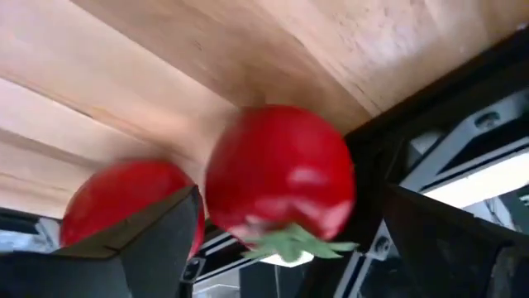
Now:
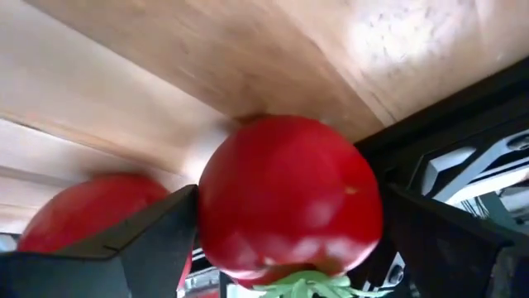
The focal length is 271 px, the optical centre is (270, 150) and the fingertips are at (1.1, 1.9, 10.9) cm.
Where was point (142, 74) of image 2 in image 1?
[164, 65]
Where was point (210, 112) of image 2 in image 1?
[218, 101]
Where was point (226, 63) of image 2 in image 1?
[230, 57]
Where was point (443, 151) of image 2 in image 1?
[420, 132]
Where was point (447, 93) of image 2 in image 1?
[423, 84]
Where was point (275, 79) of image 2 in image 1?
[270, 71]
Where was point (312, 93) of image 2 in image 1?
[302, 82]
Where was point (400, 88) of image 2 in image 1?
[378, 79]
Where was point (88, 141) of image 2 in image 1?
[120, 126]
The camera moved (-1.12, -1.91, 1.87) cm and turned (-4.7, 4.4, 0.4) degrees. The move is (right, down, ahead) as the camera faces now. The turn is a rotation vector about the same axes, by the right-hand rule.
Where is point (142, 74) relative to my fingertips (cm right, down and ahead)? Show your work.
In image 1: (164, 65)
Lens distortion: small
Without the rotation = (164, 65) rotated by (4.7, -4.4, -0.4) degrees = (135, 37)
Parallax in y = 37 - 74 = -37 px
Pixels from centre = 37 - 150 = -113 px
Depth = (focal length * move down - pixels from centre * move ahead) / parallax = (271 * (-1.91) - (-113) * 1.87) / (-37) = (-517.61 - (-211.31)) / (-37) = -306.3 / (-37) = 8.3 cm
Right of the camera = (x - centre x) * depth / focal length = (142 - 270) * 8.3 / 271 = -3.9 cm
Down from the camera = (y - centre y) * depth / focal length = (74 - 150) * 8.3 / 271 = -2.3 cm
From the fingertips = (right, down, depth) - fingertips = (-3.9, -2.3, 8.3) - (1.1, 1.9, 10.9) = (-5.0, -4.2, -2.6) cm
Is that point where the fingertips would close? no
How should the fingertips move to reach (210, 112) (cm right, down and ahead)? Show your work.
In image 1: (218, 101)
Lens distortion: small
Without the rotation = (218, 101) rotated by (4.7, -4.4, -0.4) degrees = (194, 77)
Parallax in y = 77 - 112 = -35 px
Pixels from centre = 77 - 150 = -73 px
Depth = (focal length * move down - pixels from centre * move ahead) / parallax = (271 * (-1.91) - (-73) * 1.87) / (-35) = (-517.61 - (-136.51)) / (-35) = -381.1 / (-35) = 10.9 cm
Right of the camera = (x - centre x) * depth / focal length = (210 - 270) * 10.9 / 271 = -2.4 cm
Down from the camera = (y - centre y) * depth / focal length = (112 - 150) * 10.9 / 271 = -1.5 cm
From the fingertips = (right, down, depth) - fingertips = (-2.4, -1.5, 10.9) - (1.1, 1.9, 10.9) = (-3.5, -3.4, 0.0) cm
Is that point where the fingertips would close? no
